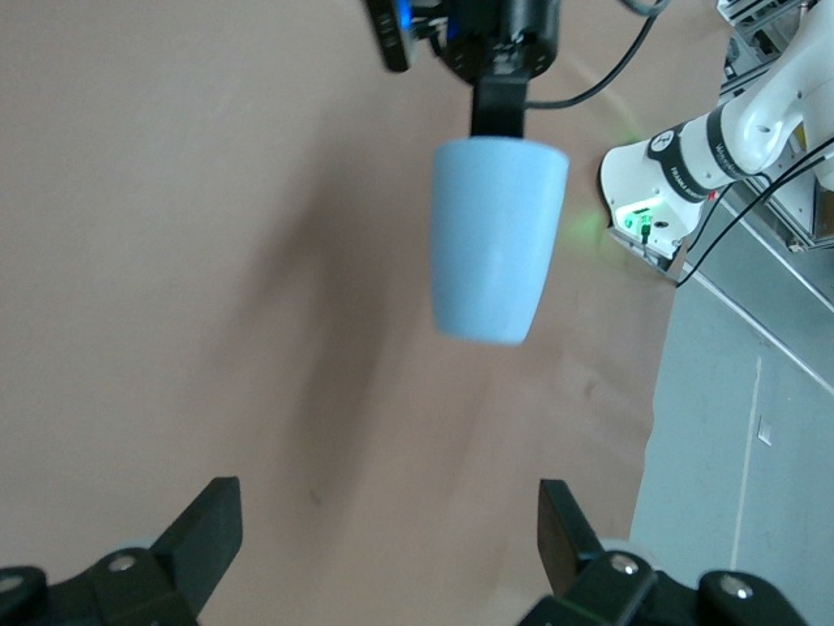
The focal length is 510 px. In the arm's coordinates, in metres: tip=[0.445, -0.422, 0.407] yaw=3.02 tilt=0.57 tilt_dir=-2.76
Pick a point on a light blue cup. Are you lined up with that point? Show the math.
Light blue cup: pixel (499, 185)
Going straight down, the gripper lands at: (219, 445)
Gap right in the picture ~ 0.100 m
Gap up in the picture ~ 0.158 m
Picture right, in the arm's axes = (cos(yaw), sin(yaw)) = (cos(3.02), sin(3.02)) = (-0.993, 0.121)
Picture up, in the arm's axes = (-sin(yaw), cos(yaw)) = (-0.121, -0.993)
Move = gap right * picture right + gap up * picture up = 0.100 * (-0.993, 0.121) + 0.158 * (-0.121, -0.993) = (-0.118, -0.145) m
New position = tip + move = (0.445, -0.422) + (-0.118, -0.145) = (0.327, -0.567) m
Length of the move = sqrt((-0.118)**2 + (-0.145)**2) = 0.187 m
Lined up (within 0.02 m)? 0.187 >= 0.02, so no
